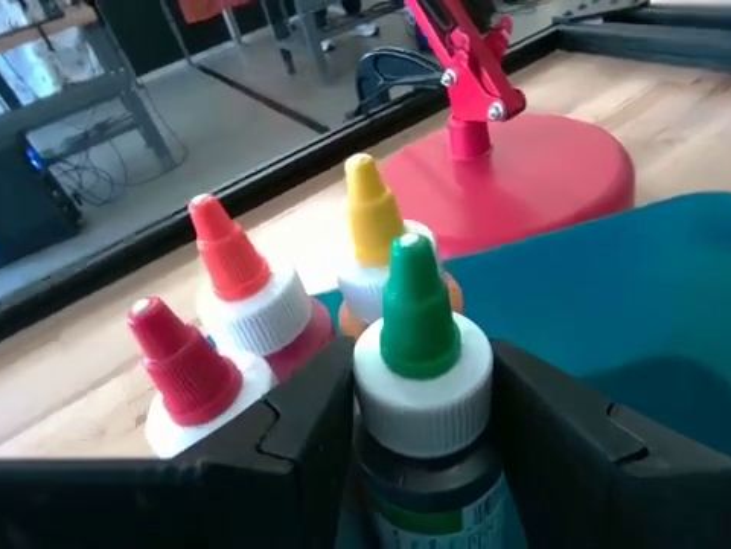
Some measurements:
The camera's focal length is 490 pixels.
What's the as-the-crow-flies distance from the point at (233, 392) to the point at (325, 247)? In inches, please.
It's about 8.7 in.

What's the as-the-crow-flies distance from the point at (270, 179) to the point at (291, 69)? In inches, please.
It's about 145.2 in.

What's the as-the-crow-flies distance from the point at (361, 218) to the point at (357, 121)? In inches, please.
It's about 12.1 in.

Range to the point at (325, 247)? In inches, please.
Maybe 12.2 in.

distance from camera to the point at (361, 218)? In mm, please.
It's roughly 118 mm from the lens.

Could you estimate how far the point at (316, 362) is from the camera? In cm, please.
9.0 cm or so.

